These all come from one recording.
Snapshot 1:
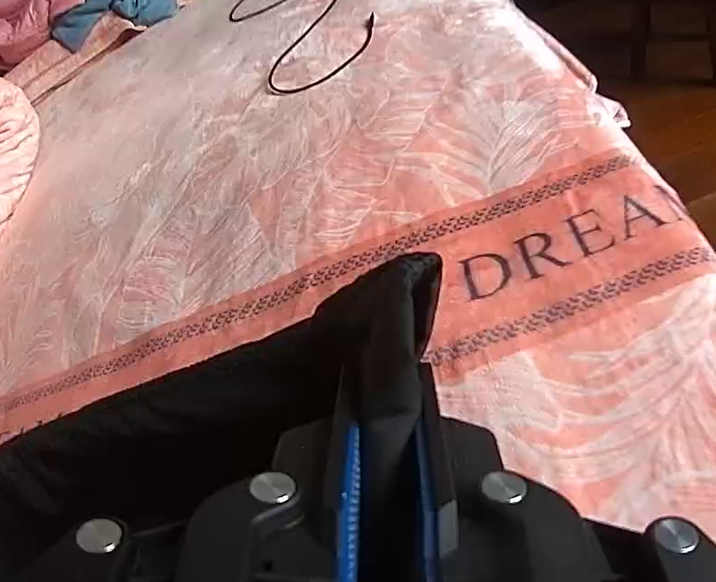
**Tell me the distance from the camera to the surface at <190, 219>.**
Approximately 57.6 centimeters

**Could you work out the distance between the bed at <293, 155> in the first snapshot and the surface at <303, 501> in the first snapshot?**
Approximately 51.6 centimeters

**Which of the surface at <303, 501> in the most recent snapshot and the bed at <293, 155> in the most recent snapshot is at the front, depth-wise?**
The surface at <303, 501> in the most recent snapshot

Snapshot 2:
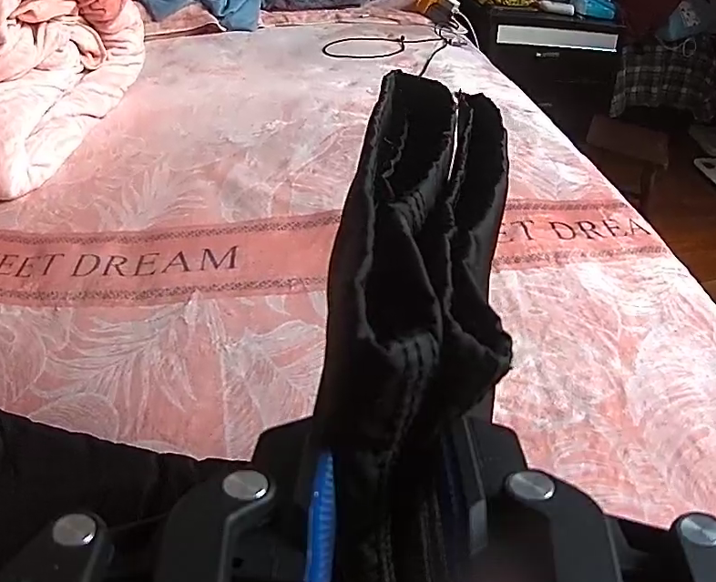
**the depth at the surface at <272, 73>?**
Approximately 111.0 centimeters

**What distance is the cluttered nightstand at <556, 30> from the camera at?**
Approximately 161.5 centimeters

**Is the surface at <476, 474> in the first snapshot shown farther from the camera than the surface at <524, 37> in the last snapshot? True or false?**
False

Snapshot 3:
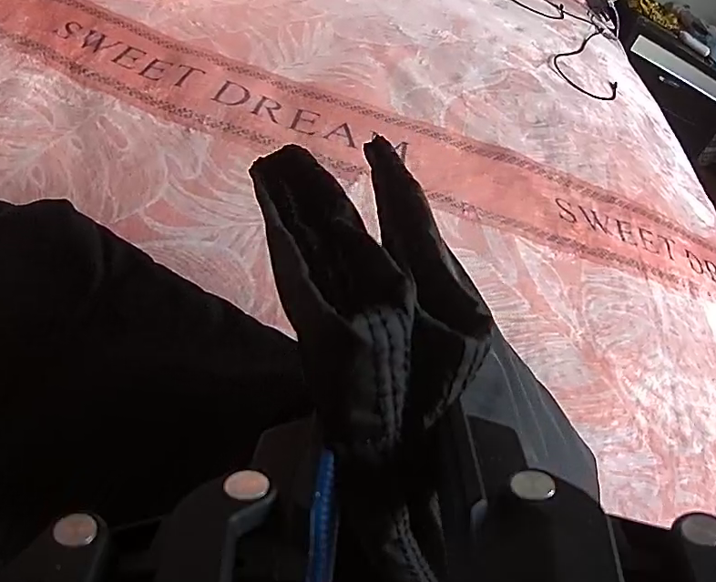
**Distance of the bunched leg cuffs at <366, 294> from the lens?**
Approximately 10.8 centimeters

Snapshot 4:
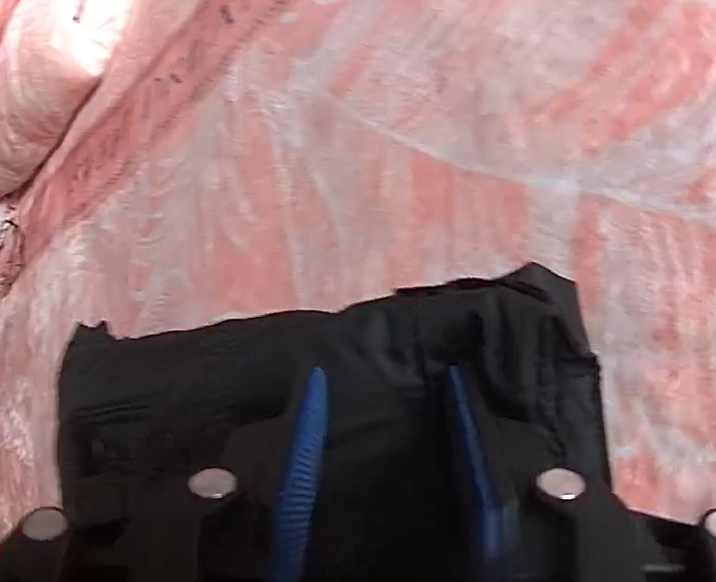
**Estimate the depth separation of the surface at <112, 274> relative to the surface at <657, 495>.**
Approximately 33.8 centimeters

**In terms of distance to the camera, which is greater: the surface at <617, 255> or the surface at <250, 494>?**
The surface at <617, 255>

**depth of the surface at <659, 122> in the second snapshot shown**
Approximately 197.9 centimeters

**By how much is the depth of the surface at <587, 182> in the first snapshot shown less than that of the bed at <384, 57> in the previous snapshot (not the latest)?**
27.0 centimeters

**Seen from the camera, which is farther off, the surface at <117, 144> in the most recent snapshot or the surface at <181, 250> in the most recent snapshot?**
The surface at <117, 144> in the most recent snapshot

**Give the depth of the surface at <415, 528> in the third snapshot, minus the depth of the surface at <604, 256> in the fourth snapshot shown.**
-5.2 centimeters

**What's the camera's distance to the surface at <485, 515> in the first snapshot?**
Approximately 7.6 centimeters

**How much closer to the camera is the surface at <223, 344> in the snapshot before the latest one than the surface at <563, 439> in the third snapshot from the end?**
11.5 centimeters

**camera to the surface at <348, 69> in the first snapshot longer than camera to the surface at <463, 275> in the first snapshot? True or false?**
True

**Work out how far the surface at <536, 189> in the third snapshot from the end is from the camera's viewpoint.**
Approximately 77.1 centimeters

